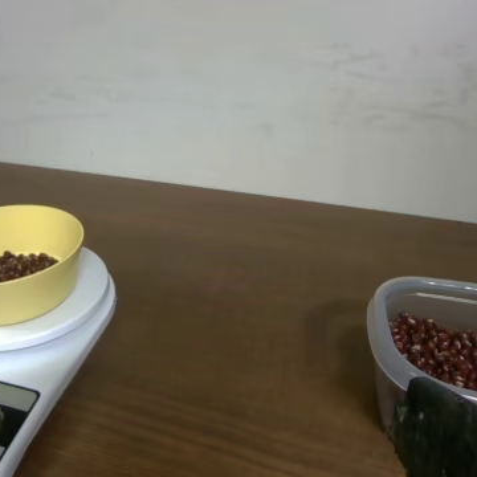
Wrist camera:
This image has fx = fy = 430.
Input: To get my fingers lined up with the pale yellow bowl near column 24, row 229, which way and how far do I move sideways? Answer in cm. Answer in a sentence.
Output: Relative to the jaws, the side-to-side position of the pale yellow bowl near column 24, row 229 is 15.5 cm left.
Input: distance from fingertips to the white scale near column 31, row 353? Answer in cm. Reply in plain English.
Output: Straight-line range from the fingertips to the white scale near column 31, row 353: 24.8 cm.
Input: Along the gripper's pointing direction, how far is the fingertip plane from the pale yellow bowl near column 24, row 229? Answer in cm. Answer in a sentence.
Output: The approach-axis offset between the TCP and the pale yellow bowl near column 24, row 229 is 27.3 cm.
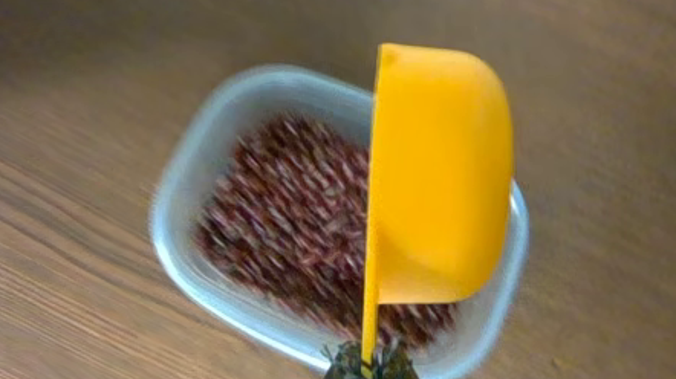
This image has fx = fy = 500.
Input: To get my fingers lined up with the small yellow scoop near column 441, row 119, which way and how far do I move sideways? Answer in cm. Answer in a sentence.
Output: Relative to the jaws, the side-to-side position of the small yellow scoop near column 441, row 119 is 1.3 cm right.
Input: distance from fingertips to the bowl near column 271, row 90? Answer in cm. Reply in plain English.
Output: Straight-line range from the fingertips to the bowl near column 271, row 90: 17.0 cm.
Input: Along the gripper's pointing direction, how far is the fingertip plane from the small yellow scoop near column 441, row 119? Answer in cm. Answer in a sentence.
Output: The approach-axis offset between the TCP and the small yellow scoop near column 441, row 119 is 2.5 cm.
